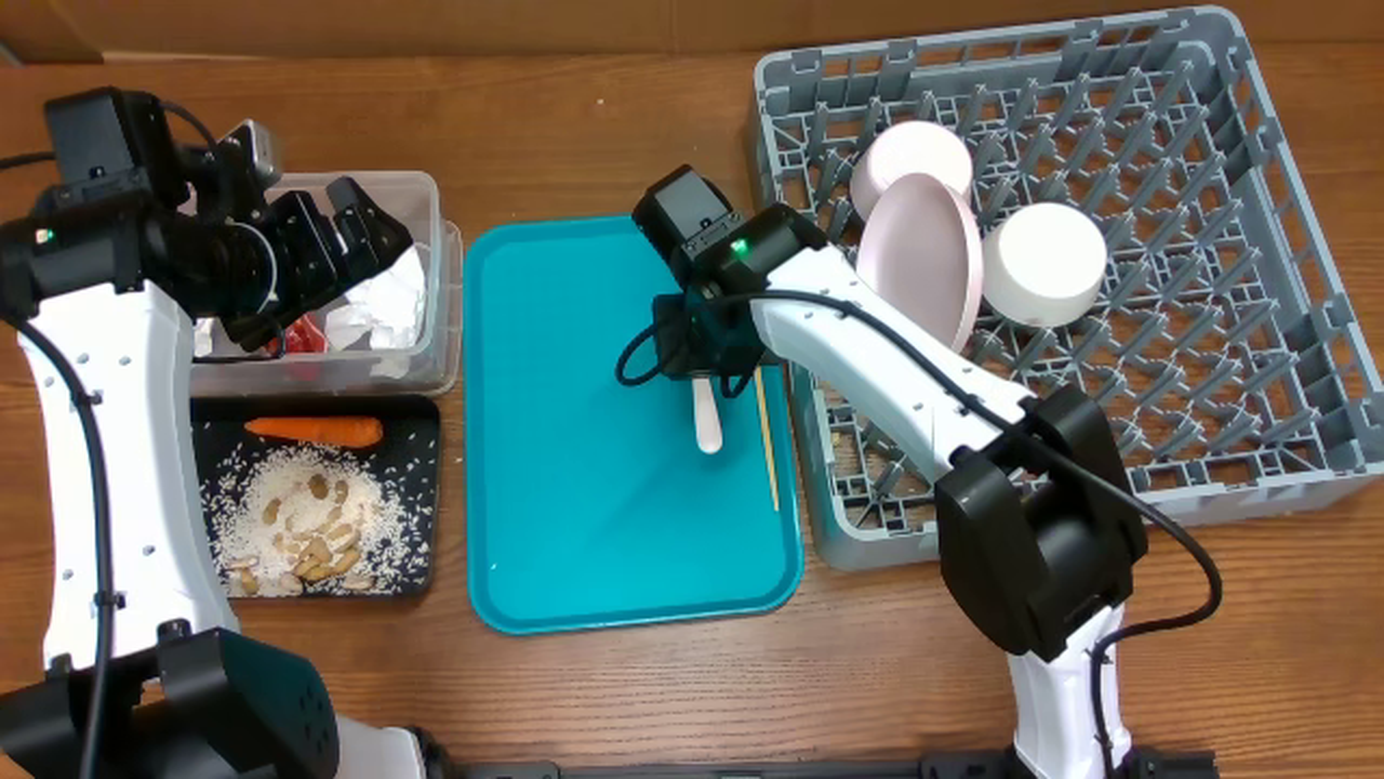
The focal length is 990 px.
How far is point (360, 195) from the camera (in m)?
0.651
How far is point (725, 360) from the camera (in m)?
0.774
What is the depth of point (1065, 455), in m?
0.526
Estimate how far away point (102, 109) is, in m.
0.529
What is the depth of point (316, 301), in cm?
65.2
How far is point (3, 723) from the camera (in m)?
0.385
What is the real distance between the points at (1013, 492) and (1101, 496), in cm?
5.9
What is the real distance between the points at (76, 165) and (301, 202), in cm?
13.1
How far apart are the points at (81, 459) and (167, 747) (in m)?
0.133
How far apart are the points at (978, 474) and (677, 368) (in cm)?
34.2
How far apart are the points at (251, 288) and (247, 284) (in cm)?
0.5
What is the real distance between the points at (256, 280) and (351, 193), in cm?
8.7
